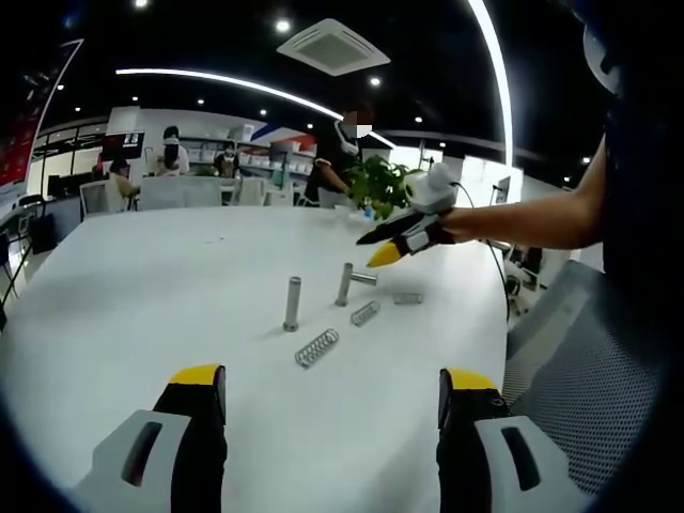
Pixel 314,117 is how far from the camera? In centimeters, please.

Maybe 451.1 cm.

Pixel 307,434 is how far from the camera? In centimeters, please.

Maybe 11.9 cm.

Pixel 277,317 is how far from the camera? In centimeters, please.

Maybe 24.6 cm.

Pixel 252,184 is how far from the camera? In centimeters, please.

Maybe 259.0 cm.

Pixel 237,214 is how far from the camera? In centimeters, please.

Maybe 85.4 cm.

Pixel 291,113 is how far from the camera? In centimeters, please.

Maybe 431.3 cm.

